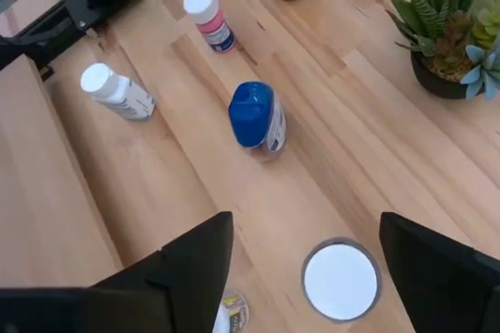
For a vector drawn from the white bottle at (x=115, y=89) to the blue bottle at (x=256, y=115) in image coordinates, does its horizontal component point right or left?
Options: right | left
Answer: right
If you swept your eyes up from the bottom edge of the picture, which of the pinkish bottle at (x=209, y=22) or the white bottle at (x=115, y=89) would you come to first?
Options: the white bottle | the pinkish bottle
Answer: the white bottle
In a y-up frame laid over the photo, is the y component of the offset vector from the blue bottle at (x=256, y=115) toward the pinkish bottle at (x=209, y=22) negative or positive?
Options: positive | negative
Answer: positive
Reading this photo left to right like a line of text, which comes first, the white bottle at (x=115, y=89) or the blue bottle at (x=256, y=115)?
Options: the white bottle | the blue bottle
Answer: the white bottle
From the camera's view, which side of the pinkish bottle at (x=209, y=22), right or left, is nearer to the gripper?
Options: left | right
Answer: right
